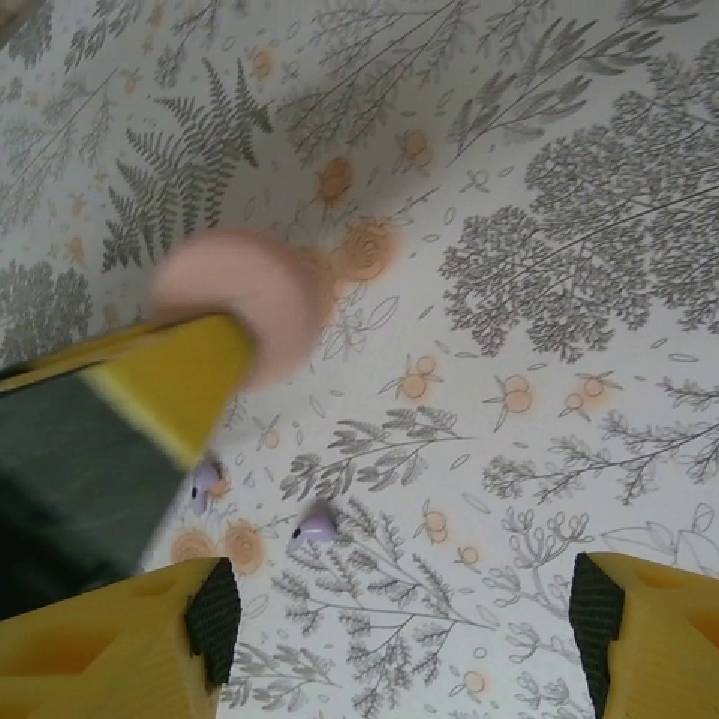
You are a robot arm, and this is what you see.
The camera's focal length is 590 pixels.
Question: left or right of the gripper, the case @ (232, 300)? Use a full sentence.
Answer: The case @ (232, 300) is positioned to the gripper's left.

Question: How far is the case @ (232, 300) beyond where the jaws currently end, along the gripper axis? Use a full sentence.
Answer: For the fingertips to be even with the case @ (232, 300), the arm must advance 8.8 cm.

